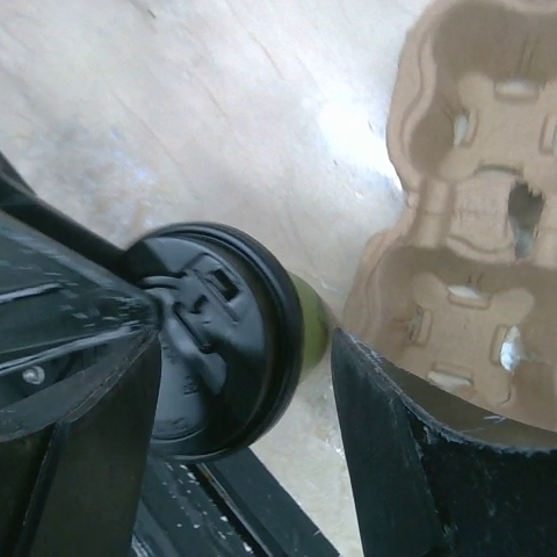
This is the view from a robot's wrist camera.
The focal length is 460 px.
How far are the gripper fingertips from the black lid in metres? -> Roughly 0.007m.
